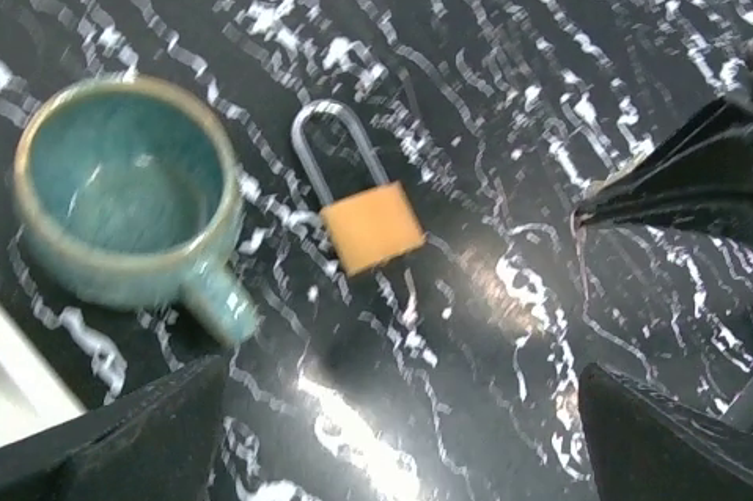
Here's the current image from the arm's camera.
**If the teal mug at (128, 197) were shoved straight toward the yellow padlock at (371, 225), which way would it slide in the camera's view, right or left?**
right

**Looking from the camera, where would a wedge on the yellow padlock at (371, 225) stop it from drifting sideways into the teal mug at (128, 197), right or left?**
left

